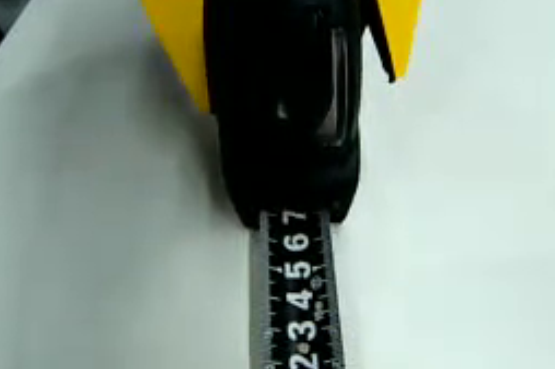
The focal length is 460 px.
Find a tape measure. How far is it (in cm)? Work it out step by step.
Pixel: (300, 337)
Opposite edges: (258, 329), (336, 321)
Size in pixels = sqrt((336 - 258)^2 + (329 - 321)^2) = 78 px
Real size: about 2.3 cm
Depth = focal length * real size / size in pixels = 460 * 2.3 / 78 = 13.6 cm
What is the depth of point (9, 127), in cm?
19.4
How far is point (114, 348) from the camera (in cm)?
13.4
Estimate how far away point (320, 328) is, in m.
0.13
